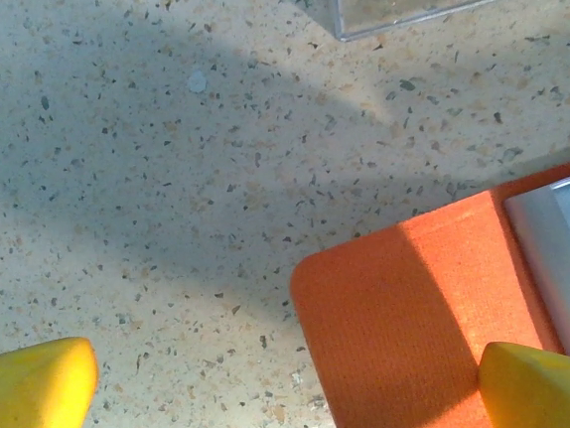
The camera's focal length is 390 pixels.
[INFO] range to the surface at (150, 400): 13.8 cm.
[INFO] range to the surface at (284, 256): 13.1 cm.
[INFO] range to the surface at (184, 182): 13.9 cm.
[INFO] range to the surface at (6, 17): 15.6 cm.
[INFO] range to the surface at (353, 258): 9.1 cm.
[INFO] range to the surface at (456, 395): 9.2 cm.
